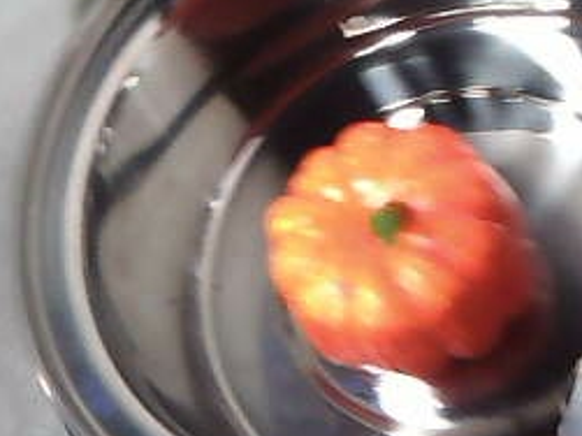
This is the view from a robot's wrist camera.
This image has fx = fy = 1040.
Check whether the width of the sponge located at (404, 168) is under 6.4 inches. This image doesn't seem to have a sponge in it.
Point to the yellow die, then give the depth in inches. I can't tell, because I don't see any yellow die.
